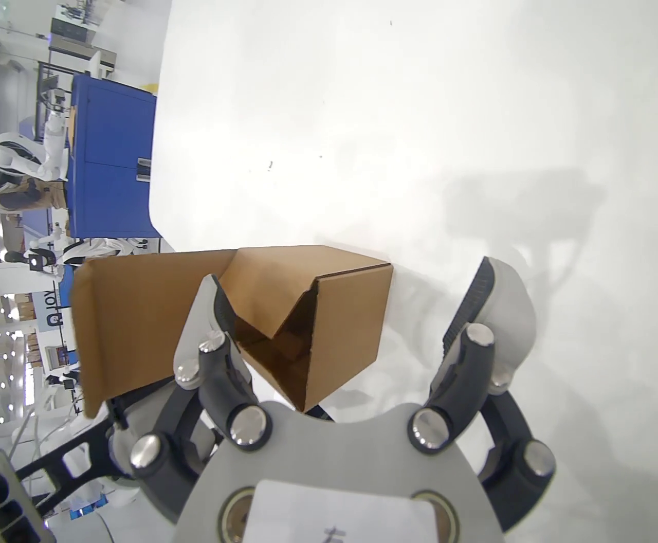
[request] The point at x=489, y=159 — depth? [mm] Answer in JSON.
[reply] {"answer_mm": 144}
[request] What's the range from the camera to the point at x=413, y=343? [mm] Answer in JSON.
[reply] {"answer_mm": 180}
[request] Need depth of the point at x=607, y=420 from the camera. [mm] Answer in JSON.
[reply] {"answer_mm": 116}
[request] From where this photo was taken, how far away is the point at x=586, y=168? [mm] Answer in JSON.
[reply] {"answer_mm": 118}
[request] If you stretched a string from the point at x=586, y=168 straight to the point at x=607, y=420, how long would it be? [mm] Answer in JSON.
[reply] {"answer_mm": 128}
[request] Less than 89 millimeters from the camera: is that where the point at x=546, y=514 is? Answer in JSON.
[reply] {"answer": false}
